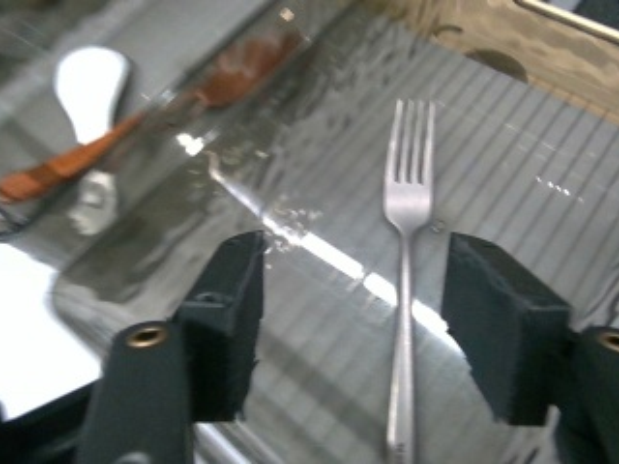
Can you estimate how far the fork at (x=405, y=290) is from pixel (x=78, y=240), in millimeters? 139 millimetres.
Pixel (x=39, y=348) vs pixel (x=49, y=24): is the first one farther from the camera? No.
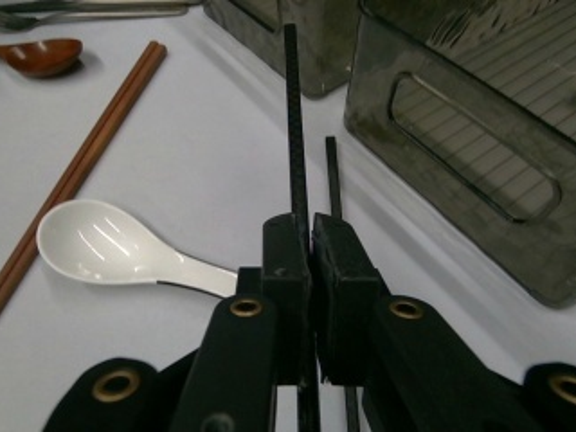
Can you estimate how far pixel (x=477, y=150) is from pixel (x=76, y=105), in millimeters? 263 millimetres.
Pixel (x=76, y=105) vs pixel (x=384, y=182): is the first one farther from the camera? Yes.
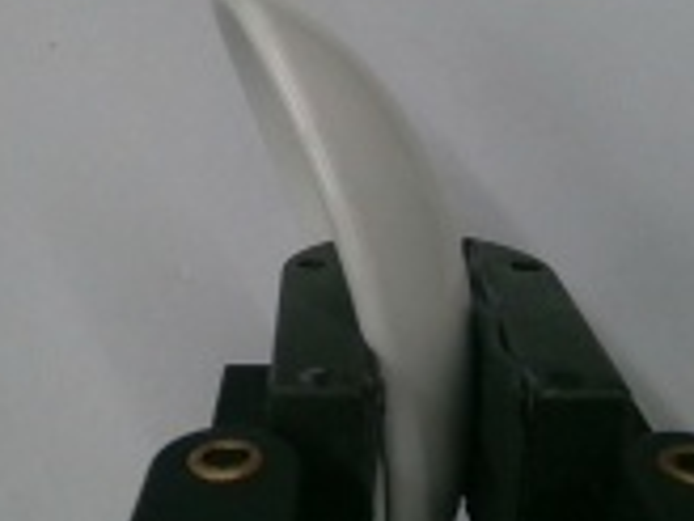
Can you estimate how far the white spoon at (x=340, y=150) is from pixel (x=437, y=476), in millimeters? 33 millimetres.
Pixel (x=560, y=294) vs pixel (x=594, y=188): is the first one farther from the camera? No.
